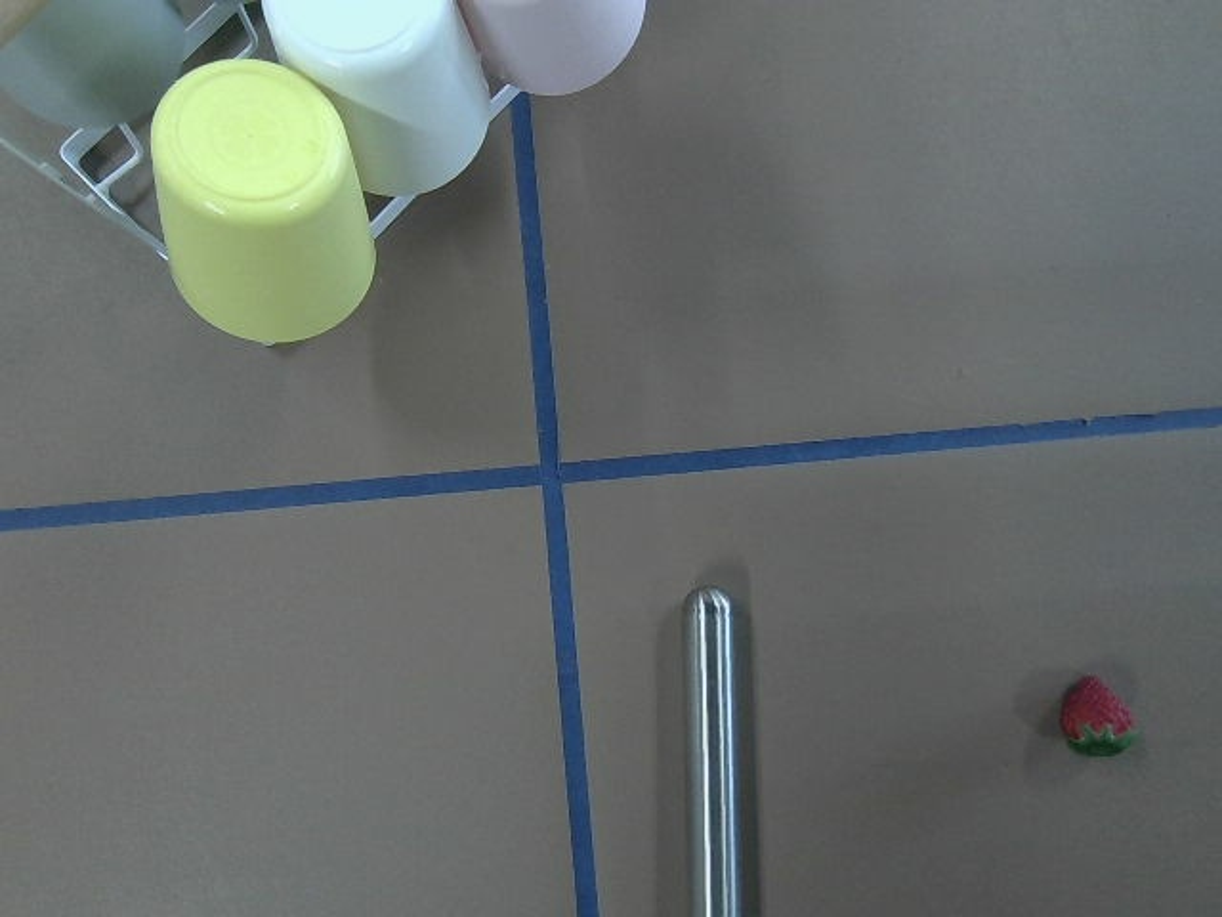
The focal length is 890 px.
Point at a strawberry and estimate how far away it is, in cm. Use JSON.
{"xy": [1096, 721], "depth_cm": 40.4}
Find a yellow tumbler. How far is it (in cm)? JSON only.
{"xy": [260, 201], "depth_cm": 27.0}
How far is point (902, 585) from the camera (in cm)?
42.8
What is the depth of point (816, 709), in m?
0.422
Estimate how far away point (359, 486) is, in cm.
41.9
